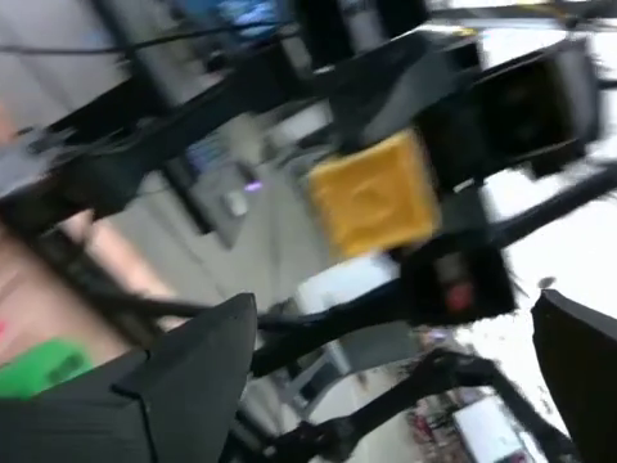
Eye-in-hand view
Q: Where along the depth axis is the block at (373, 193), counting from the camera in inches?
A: approximately 5.0 inches
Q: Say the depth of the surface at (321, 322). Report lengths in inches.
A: approximately 25.2 inches
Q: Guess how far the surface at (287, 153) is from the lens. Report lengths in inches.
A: approximately 215.8 inches
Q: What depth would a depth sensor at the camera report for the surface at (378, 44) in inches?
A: approximately 7.7 inches
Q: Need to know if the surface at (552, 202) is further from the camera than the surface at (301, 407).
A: no
